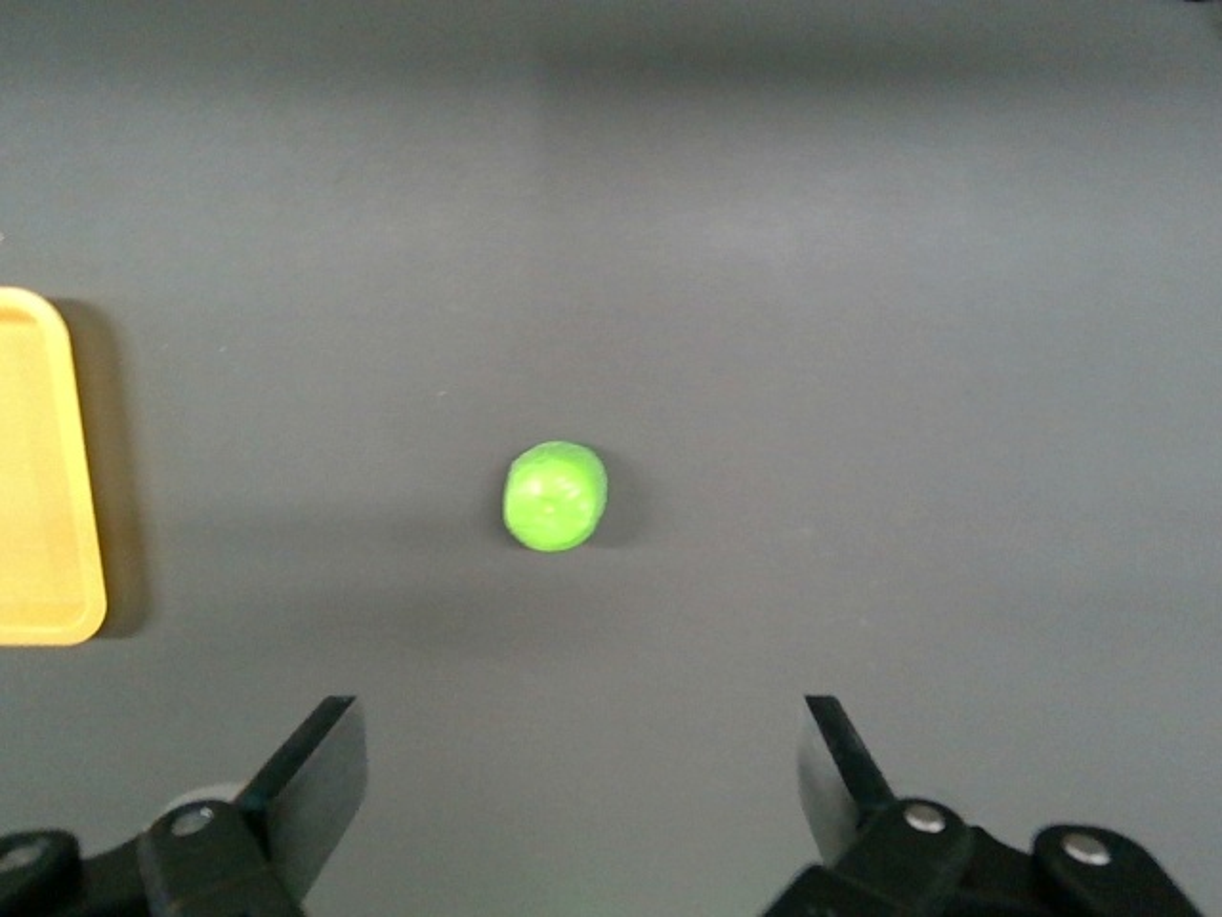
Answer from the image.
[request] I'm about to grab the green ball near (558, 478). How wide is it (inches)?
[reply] Probably around 2.8in.
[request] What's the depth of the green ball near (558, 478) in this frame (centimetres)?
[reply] Its depth is about 48.8cm.
